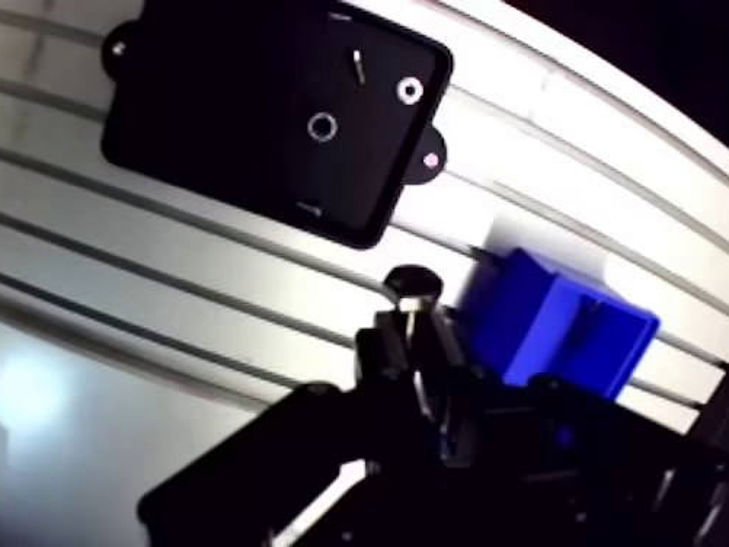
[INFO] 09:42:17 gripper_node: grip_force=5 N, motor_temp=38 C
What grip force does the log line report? 5 N
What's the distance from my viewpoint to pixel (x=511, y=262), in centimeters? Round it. 40
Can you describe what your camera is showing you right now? I'm looking at a pale, slotted surface with a flat black tray on it, holding a few small parts including two ring-shaped ones. A coloured, box-like container sits to the right, and my dark gripper reaches in from the bottom of the view. There is a bright patch of light at the lower left.
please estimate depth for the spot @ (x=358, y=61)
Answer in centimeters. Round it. 34
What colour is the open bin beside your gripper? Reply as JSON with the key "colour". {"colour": "blue"}
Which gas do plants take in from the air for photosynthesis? Carbon dioxide
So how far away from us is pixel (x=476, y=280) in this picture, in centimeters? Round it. 41
